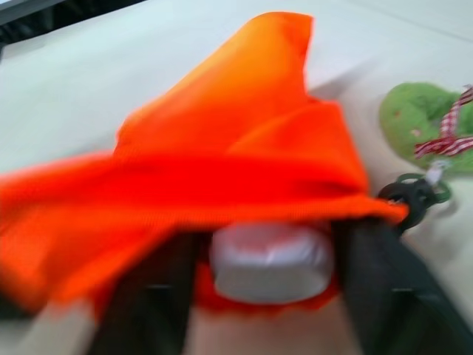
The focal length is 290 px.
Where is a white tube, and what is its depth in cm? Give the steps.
Position in the image: (271, 260)
Edge pixels: (210, 264), (333, 264)
Span in the image = 333 - 210 = 123 px
Real span ~ 3.2 cm
Depth = focal length * real span / span in the image = 290 * 3.2 / 123 = 7.5 cm
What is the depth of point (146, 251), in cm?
7.0
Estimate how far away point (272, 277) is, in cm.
7.5
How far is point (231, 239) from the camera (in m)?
0.074
